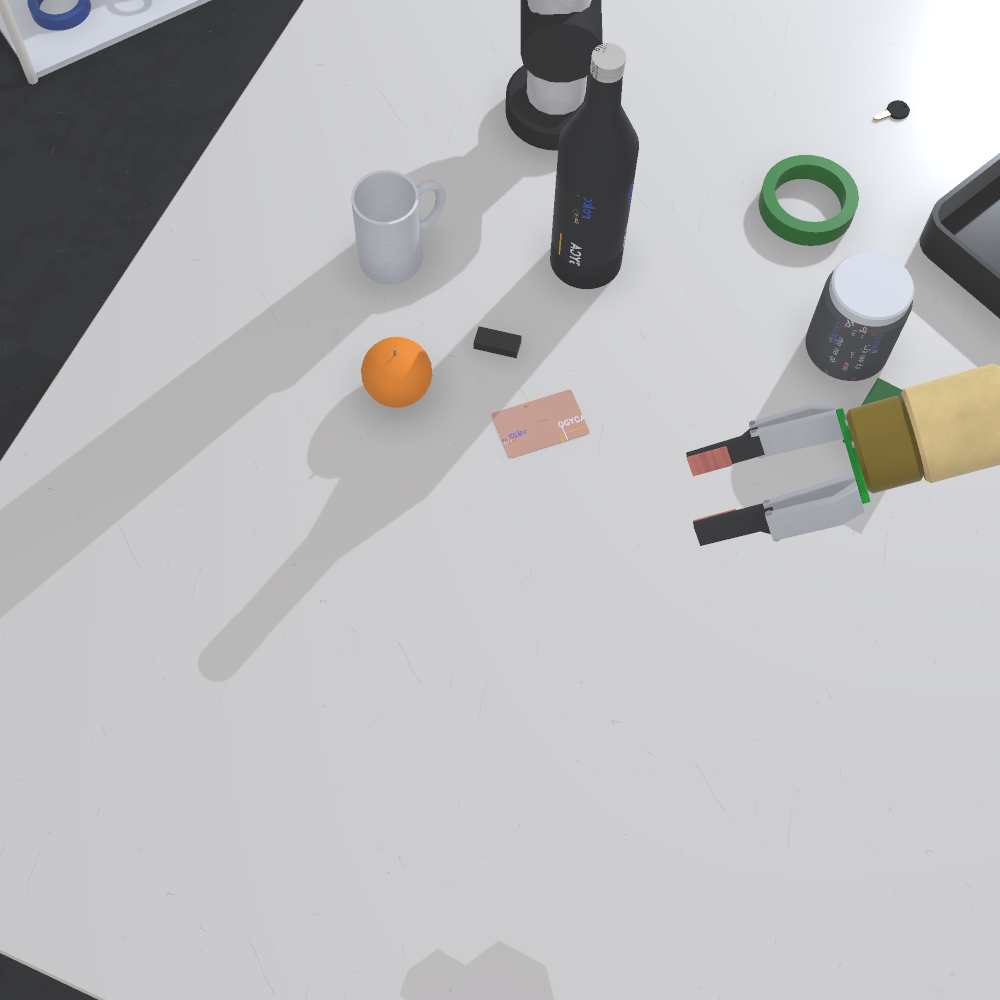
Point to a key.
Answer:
(894, 111)

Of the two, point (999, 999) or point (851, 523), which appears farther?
point (851, 523)

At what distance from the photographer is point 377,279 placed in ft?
4.948

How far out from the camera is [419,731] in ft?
4.269

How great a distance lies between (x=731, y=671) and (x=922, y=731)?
17.8cm

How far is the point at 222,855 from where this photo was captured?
49.23 inches

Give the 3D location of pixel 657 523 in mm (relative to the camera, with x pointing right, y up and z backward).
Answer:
(152, -23, -1395)

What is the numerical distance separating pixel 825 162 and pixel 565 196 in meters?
0.340

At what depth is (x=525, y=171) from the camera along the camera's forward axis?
158.0 centimetres

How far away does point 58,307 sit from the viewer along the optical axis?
229.3 cm

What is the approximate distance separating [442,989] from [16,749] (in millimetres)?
434

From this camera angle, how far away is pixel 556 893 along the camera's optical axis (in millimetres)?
1240

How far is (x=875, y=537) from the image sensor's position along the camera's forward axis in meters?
1.392

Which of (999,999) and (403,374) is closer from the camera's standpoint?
(999,999)

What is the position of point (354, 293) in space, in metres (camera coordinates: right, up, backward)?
(-0.152, 0.215, -1.507)

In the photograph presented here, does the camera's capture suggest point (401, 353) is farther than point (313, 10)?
No

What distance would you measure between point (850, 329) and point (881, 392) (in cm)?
7.0

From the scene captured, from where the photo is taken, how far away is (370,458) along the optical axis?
1.422 m
